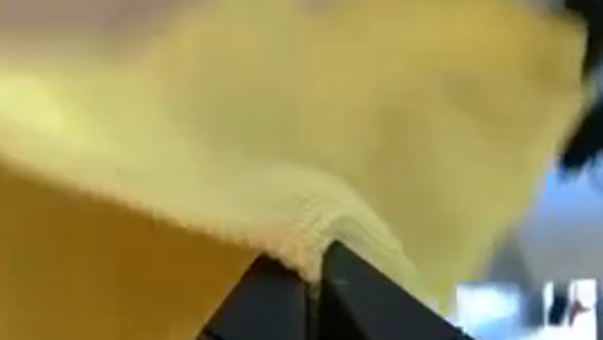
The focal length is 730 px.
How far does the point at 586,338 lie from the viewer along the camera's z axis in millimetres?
3501

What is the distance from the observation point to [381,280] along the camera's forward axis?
0.300 feet

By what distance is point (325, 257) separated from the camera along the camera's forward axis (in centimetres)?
9.9

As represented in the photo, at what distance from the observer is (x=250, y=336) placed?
0.074 metres

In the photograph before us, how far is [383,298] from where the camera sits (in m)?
0.085

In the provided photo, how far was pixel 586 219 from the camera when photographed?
3.212m
